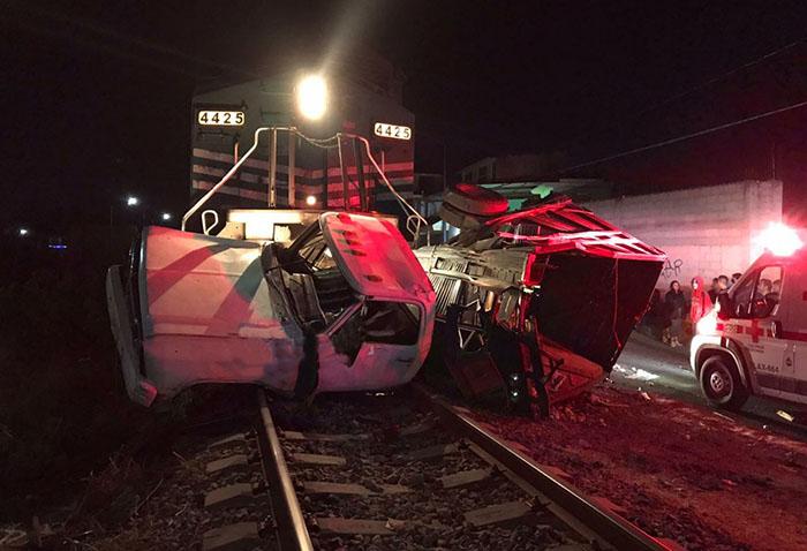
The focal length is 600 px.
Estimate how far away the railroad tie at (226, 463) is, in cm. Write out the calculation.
Edge pixels: (205, 469), (248, 457)
True size ≈ 37.2 cm
Size in the image = sqrt((248 - 205)^2 + (469 - 457)^2) = 45 px
Distance from the camera = focal length * true size / size in the image = 600 * 37.2 / 45 = 496.0 cm
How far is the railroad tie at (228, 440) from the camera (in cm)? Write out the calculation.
Edge pixels: (209, 444), (247, 435)
True size ≈ 36.9 cm
Size in the image = sqrt((247 - 209)^2 + (444 - 435)^2) = 39 px
Distance from the camera = focal length * true size / size in the image = 600 * 36.9 / 39 = 567.7 cm
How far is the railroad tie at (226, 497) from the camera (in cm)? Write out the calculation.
Edge pixels: (204, 501), (254, 486)
True size ≈ 37.6 cm
Size in the image = sqrt((254 - 204)^2 + (501 - 486)^2) = 52 px
Distance from the camera = focal length * true size / size in the image = 600 * 37.6 / 52 = 433.8 cm
